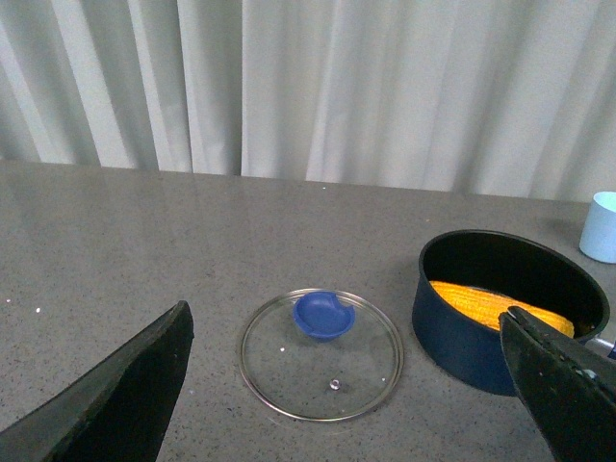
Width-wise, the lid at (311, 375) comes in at 11.8cm.
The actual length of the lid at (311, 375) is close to 16.6cm.
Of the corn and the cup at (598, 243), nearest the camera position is the corn.
